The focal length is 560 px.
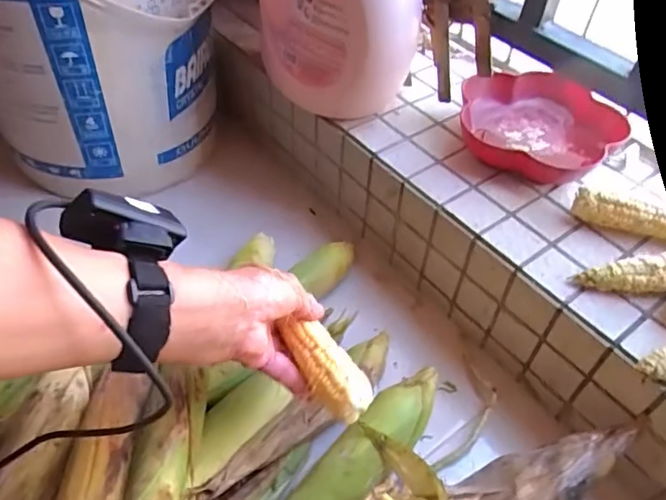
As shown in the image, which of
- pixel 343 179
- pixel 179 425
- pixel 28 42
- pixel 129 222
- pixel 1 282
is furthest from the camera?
pixel 343 179

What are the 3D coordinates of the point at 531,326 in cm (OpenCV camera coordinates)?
(18.5, 7.1, 51.8)

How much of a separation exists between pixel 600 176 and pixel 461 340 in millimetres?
236

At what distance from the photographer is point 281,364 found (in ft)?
1.412

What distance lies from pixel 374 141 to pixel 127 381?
1.171 ft

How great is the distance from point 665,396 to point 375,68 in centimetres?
39.7

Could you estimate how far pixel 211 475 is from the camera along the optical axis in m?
0.449

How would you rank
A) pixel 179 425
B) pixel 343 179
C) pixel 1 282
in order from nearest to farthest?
pixel 1 282 → pixel 179 425 → pixel 343 179

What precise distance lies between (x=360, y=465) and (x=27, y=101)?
0.523 meters

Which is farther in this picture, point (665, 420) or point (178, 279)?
point (665, 420)

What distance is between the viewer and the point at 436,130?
0.646 metres

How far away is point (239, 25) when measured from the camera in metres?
0.820

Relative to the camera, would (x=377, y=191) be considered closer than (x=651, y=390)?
No

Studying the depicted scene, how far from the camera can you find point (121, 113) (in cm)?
64.4

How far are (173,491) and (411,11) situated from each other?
482 mm

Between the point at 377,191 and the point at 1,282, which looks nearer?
the point at 1,282

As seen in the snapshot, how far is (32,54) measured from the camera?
0.565 metres

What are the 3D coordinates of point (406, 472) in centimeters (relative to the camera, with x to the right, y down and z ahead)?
(6.1, 18.3, 45.9)

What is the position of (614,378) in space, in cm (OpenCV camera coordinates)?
(24.1, 11.0, 47.7)

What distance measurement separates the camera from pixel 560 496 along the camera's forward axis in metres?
0.431

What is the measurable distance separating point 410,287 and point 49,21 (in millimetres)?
461

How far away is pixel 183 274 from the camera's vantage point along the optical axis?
0.345 metres

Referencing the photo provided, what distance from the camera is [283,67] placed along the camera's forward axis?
0.649m
